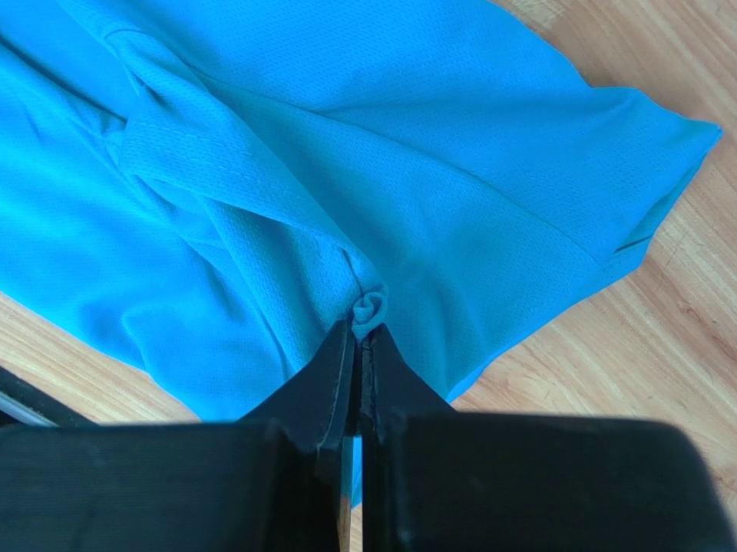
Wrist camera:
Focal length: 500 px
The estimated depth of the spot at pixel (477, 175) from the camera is 20.1 cm.
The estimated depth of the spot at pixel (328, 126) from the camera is 19.6 cm.
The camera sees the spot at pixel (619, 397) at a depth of 25.8 cm.
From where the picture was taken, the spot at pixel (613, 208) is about 20.3 cm away.
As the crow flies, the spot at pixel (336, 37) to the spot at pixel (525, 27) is 7.1 cm.
